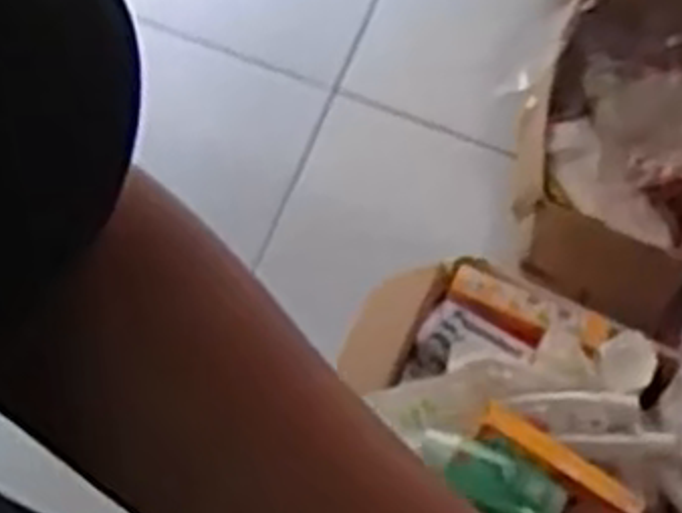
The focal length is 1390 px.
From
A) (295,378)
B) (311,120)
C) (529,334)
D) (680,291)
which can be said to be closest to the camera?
(295,378)

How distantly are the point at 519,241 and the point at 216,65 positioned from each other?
0.502m

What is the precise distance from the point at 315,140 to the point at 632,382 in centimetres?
71.0

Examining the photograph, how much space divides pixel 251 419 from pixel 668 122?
1.383m

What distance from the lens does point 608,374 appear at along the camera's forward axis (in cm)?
131.7

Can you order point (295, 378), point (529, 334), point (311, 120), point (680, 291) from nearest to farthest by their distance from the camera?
point (295, 378), point (529, 334), point (680, 291), point (311, 120)

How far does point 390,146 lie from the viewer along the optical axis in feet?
6.124

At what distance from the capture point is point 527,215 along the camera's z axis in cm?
167.2

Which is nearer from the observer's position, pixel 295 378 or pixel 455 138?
pixel 295 378

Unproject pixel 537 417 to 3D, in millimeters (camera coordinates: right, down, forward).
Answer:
(179, 147, 1291)

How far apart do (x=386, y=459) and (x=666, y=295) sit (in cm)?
130.2

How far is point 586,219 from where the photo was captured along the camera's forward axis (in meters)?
1.651

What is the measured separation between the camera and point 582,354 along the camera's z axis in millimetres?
1348

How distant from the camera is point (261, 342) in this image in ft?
1.448

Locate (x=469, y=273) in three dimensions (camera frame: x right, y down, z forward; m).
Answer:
(0.126, 0.017, 1.391)

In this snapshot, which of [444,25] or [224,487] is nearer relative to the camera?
[224,487]

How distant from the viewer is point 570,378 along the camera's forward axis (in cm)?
132.6

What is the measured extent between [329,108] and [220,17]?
0.677 feet

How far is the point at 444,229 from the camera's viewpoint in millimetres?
1846

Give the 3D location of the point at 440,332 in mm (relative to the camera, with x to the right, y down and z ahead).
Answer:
(96, 73, 1353)

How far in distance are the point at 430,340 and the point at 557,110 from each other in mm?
568

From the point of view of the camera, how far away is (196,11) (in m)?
1.927

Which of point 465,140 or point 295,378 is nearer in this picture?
point 295,378
